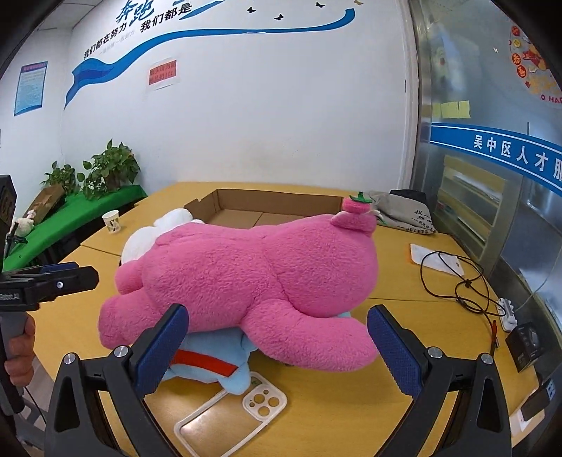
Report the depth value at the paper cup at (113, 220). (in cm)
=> 57.5 cm
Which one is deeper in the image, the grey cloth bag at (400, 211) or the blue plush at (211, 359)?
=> the grey cloth bag
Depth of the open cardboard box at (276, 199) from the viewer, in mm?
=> 702 mm
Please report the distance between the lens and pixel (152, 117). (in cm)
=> 95.8 cm
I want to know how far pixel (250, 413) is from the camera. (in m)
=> 0.213 m
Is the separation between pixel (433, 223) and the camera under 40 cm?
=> no
